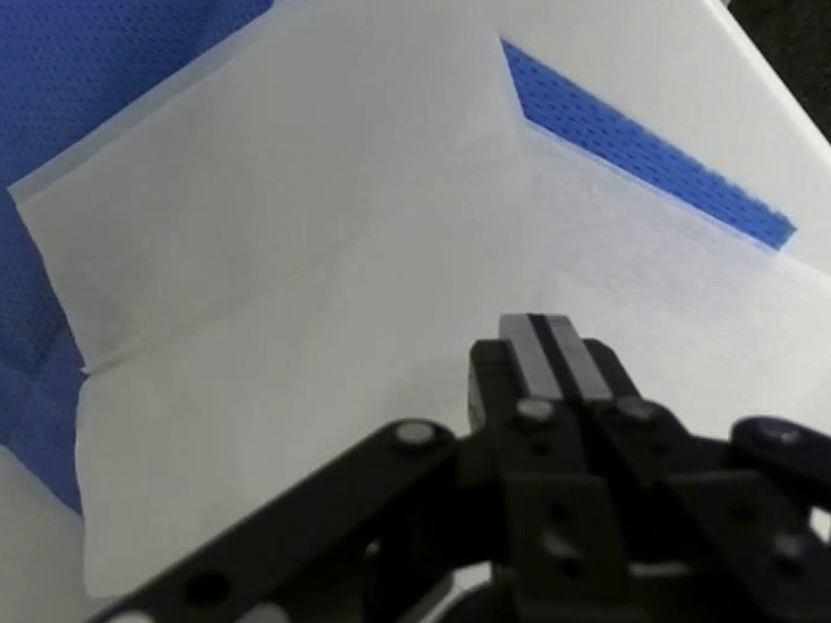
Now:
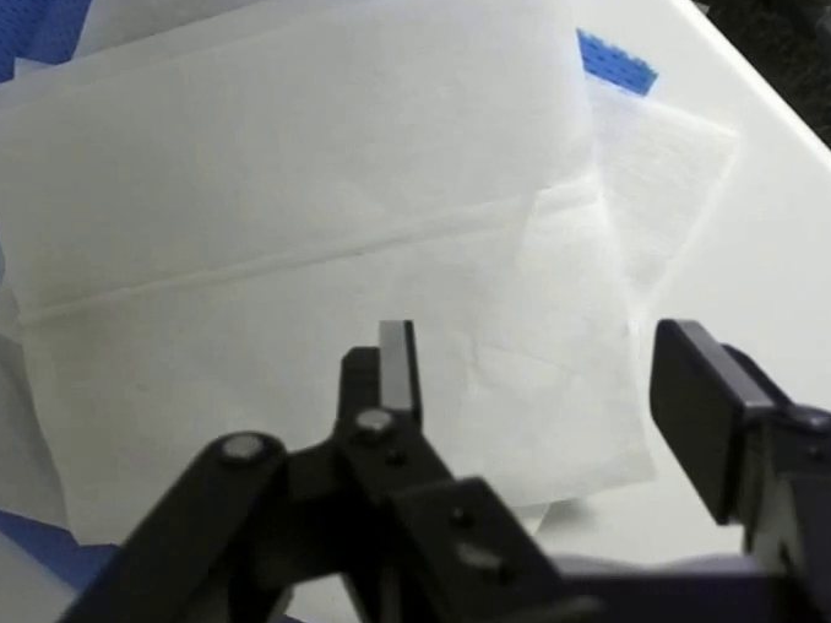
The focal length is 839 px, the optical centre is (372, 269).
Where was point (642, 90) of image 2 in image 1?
[778, 240]
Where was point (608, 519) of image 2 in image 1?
hidden
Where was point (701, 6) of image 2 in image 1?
out of view
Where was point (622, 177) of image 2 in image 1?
[748, 318]
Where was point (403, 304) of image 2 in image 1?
hidden
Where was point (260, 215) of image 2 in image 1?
[392, 323]
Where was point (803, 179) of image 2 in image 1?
out of view
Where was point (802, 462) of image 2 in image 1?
on the gripper
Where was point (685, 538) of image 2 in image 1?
out of view
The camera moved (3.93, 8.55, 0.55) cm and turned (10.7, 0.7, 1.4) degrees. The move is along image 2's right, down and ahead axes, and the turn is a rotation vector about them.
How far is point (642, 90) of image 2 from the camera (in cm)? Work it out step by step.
Same point in image 1: (778, 240)
Lens distortion: small
Without the rotation = (778, 240) rotated by (-10.7, -0.7, -1.4) degrees = (770, 387)
Parallax in y = 387 - 90 = 297 px
Pixels from centre = 387 - 269 = 118 px
Depth = (focal length * move down - pixels from centre * move ahead) / parallax = (839 * 8.55 - 118 * 0.55) / 297 = (7173.45 - 64.9) / 297 = 7108.55 / 297 = 23.9 cm
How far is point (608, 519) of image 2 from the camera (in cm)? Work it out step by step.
Same point in image 1: hidden, so can't triangulate
Estimated depth ~ 25.3 cm
